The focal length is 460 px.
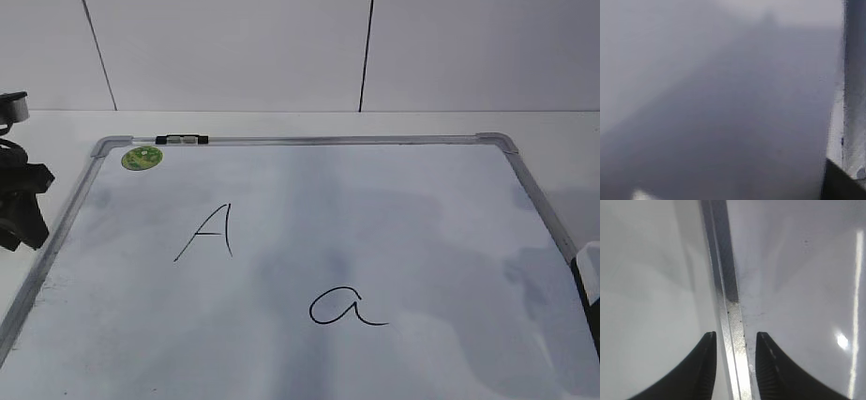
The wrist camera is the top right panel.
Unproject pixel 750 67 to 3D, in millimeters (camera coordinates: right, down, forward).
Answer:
(3, -7, 96)

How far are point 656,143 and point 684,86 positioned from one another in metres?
0.014

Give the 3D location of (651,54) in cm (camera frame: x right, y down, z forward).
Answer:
(-1.7, -0.9, 9.3)

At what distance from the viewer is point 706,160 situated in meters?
0.100

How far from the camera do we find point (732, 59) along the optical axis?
0.095m

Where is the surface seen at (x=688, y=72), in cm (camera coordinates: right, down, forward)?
(-0.9, -0.6, 9.5)

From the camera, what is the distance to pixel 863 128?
22.0cm

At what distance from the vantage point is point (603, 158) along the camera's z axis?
3.89 inches

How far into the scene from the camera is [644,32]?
0.092 meters

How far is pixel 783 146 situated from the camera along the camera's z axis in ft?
0.331

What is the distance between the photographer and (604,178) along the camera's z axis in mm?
100

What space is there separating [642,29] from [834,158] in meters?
0.153

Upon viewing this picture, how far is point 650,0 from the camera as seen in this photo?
9.1 cm

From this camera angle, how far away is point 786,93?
3.85 inches

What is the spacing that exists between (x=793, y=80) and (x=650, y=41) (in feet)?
0.100

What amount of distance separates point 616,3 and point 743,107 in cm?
3.4

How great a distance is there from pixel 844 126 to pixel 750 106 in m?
0.133
